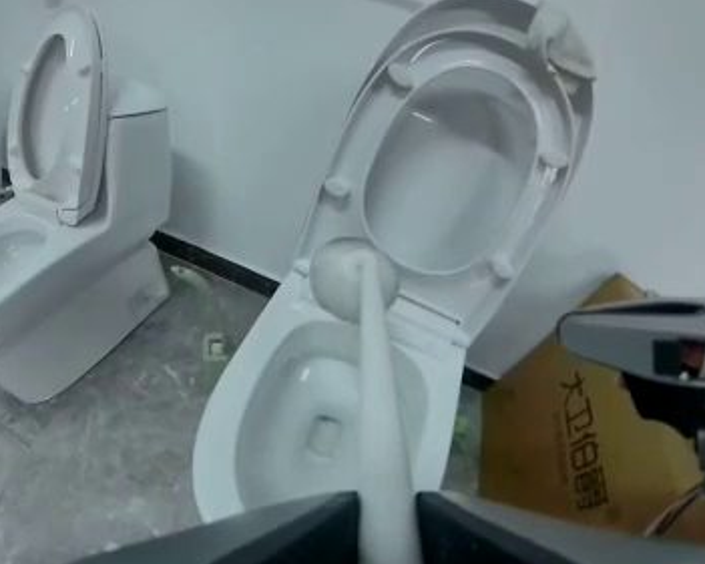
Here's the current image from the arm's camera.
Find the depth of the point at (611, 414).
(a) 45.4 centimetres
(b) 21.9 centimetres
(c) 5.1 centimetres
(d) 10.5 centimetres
a
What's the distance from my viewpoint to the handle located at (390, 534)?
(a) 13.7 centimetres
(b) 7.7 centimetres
b
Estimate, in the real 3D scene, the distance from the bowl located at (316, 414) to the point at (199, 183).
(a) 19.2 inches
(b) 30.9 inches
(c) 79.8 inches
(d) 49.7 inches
b
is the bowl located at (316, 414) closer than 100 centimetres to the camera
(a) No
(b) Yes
b
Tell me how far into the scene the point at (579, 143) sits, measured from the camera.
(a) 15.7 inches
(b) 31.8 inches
a
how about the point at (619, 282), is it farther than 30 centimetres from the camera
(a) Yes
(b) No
a
